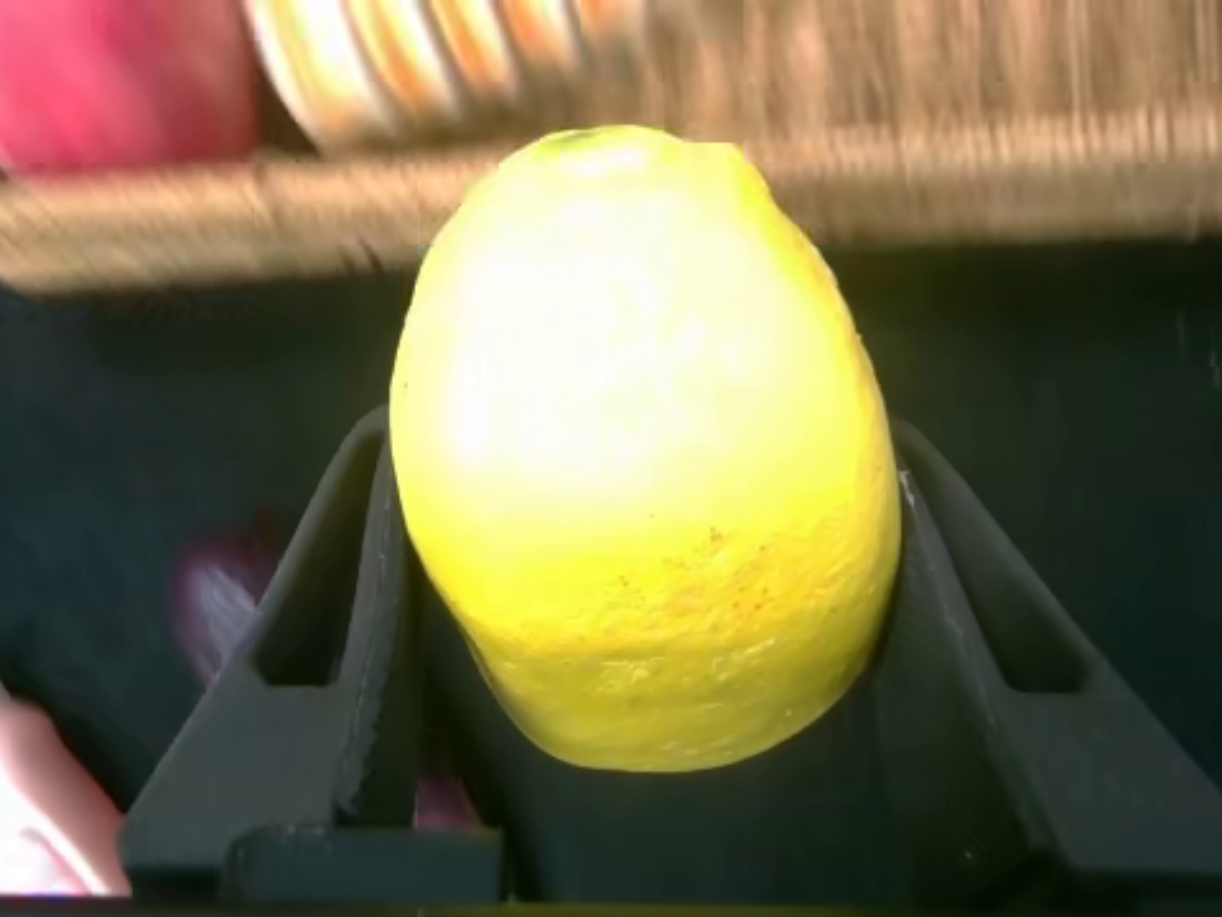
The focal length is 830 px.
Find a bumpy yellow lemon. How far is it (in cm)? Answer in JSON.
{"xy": [645, 469], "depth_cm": 8.9}
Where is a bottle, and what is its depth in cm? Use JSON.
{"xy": [1, 811], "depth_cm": 23.2}
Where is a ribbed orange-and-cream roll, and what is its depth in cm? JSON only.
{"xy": [390, 67], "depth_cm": 19.7}
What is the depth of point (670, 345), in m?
0.090
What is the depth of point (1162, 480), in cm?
22.0
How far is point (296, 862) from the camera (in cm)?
6.8
